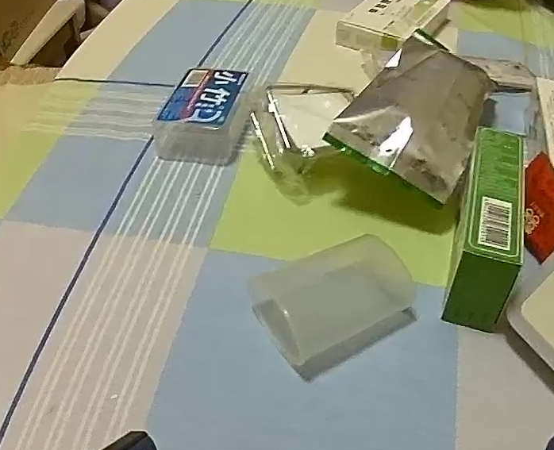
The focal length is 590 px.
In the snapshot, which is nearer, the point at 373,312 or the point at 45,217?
the point at 373,312

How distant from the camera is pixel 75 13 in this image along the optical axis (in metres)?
1.41

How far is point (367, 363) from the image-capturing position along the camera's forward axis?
288 millimetres

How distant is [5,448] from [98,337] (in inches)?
3.05

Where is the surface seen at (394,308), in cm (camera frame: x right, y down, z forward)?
(5.9, 4.2, 29.4)

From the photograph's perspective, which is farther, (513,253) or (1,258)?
(1,258)

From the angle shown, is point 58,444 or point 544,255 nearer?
point 58,444

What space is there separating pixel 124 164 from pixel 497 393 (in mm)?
283

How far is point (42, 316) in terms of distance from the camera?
0.31 m

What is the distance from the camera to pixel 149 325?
0.31 m

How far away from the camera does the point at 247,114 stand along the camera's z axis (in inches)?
16.27

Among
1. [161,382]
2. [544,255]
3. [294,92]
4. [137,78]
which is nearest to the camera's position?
[161,382]

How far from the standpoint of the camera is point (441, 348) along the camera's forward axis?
29.4 cm

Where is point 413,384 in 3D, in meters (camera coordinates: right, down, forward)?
(0.066, 0.078, 0.278)

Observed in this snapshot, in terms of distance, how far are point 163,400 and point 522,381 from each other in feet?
0.60

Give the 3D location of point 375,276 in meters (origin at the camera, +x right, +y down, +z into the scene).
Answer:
(0.050, 0.026, 0.295)

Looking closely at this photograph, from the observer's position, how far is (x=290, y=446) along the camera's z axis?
0.26 m

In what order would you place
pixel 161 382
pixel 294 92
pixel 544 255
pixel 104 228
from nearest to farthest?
pixel 161 382
pixel 544 255
pixel 104 228
pixel 294 92

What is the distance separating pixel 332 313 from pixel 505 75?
0.31 metres

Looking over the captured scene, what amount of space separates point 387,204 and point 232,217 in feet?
0.32

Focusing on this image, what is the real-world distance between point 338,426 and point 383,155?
0.16 metres

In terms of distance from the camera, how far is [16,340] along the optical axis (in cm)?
29.8

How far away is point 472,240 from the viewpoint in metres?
0.27
